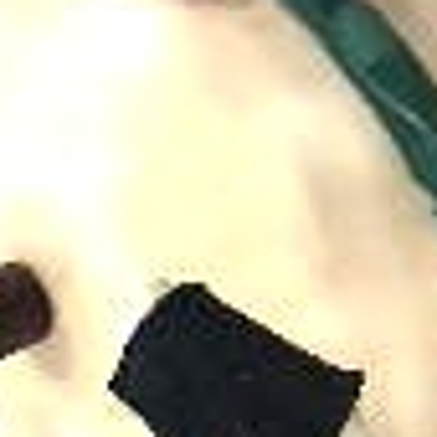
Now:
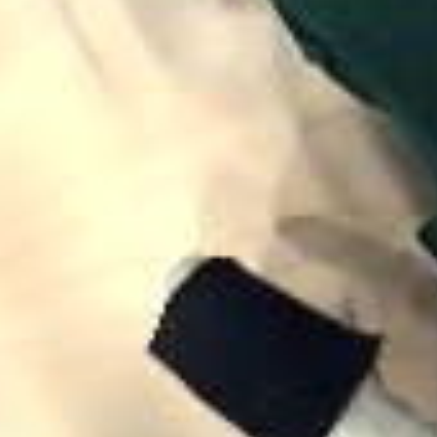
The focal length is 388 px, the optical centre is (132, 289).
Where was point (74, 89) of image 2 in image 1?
[344, 178]
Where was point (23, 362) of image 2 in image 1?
[285, 287]
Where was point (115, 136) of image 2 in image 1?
[356, 194]
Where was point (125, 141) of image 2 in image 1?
[359, 196]
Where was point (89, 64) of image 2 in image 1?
[351, 171]
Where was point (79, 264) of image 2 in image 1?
[332, 238]
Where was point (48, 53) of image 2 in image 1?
[336, 165]
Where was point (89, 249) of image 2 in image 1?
[338, 232]
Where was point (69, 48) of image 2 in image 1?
[344, 165]
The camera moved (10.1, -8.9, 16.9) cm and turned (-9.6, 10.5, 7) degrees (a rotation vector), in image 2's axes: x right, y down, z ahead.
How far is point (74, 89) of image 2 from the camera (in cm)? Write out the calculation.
Same point in image 1: (344, 178)
Lens distortion: too large to triangulate
Depth by eye ≈ 7.7 cm
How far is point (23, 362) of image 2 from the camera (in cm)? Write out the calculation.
Same point in image 1: (285, 287)
Lens distortion: too large to triangulate
Depth by eye ≈ 13.6 cm
